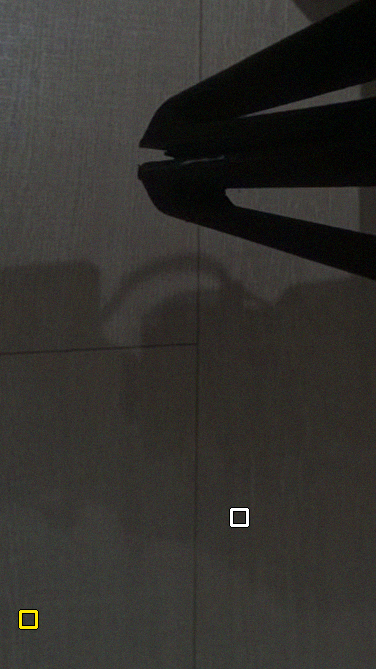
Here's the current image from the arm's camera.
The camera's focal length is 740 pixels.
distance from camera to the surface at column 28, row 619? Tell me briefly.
Its depth is about 483 mm.
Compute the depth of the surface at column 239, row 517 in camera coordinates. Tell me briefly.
Looks like 519 mm.
